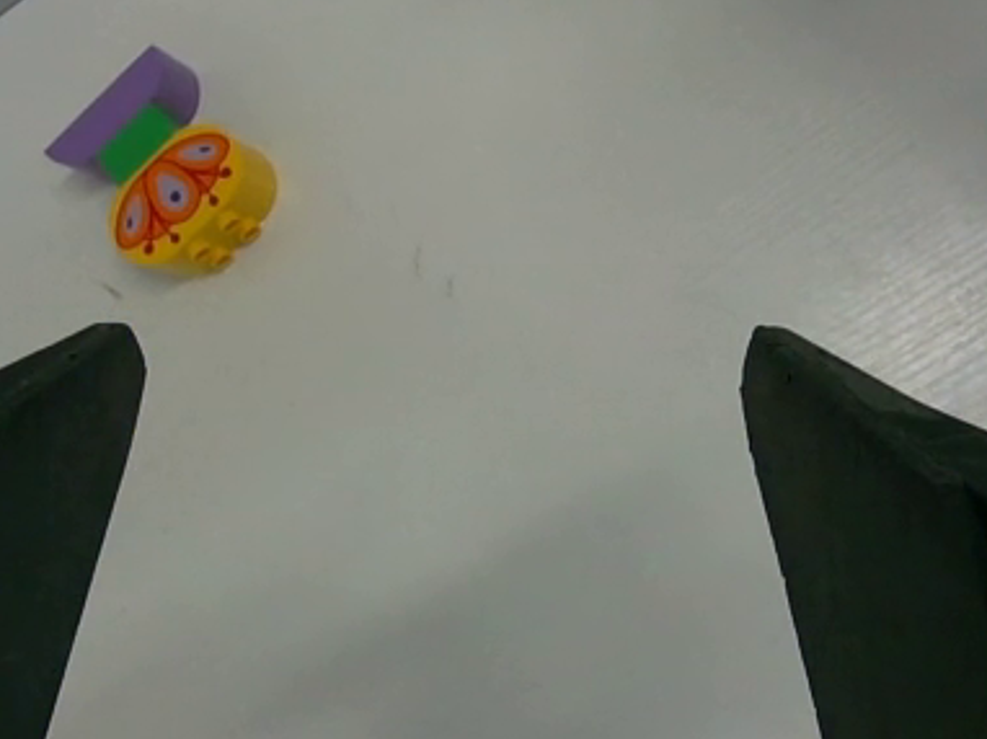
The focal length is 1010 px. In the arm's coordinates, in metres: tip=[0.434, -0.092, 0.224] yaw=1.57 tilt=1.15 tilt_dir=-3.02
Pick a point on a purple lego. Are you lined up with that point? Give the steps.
Purple lego: at (161, 81)
Going straight down, the gripper lands at: (623, 431)
Offset right in the picture ≈ -0.175 m
Offset up in the picture ≈ 0.139 m
Picture right, in the arm's axes = (cos(yaw), sin(yaw)) = (cos(1.57), sin(1.57)) = (0.001, 1.000)
Picture up, in the arm's axes = (-sin(yaw), cos(yaw)) = (-1.000, 0.001)
Move = offset right × picture right + offset up × picture up = -0.175 × (0.001, 1.000) + 0.139 × (-1.000, 0.001) = (-0.139, -0.175) m
Target = tip + move = (0.434, -0.092) + (-0.139, -0.175) = (0.295, -0.267) m
Distance to move = √((-0.139)² + (-0.175)²) = 0.223 m
Lined up (within 0.02 m)? 0.223 ≥ 0.02, so no
